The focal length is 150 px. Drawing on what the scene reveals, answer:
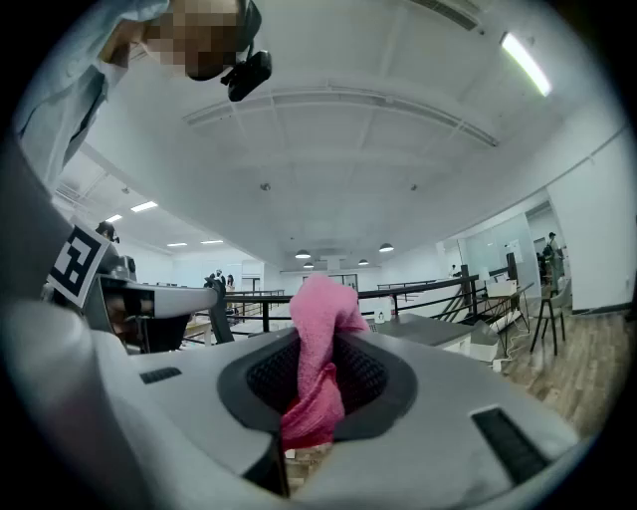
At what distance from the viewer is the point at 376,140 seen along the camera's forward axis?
2304 mm

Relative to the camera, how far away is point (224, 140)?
79.86 inches

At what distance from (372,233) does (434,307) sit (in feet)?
12.825

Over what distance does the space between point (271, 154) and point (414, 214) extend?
458.1cm

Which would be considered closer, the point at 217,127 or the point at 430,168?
the point at 217,127

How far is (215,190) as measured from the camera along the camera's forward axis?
98.44 inches

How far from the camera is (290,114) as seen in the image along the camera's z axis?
179.2 centimetres

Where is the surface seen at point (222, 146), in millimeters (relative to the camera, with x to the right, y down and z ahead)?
(-1789, -1911, 2131)

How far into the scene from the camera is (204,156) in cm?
202.9

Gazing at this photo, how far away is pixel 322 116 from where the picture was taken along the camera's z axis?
1864mm

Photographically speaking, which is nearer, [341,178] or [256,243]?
[341,178]

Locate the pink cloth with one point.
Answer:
(317, 370)

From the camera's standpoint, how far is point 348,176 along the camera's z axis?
323.9 cm

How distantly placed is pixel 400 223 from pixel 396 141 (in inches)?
140.24

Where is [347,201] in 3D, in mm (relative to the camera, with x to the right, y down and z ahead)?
(809, -1418, 4155)

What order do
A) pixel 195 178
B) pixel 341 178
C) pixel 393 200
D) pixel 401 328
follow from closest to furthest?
pixel 401 328, pixel 195 178, pixel 341 178, pixel 393 200

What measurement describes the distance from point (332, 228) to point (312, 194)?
2.097 meters

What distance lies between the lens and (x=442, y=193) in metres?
3.214
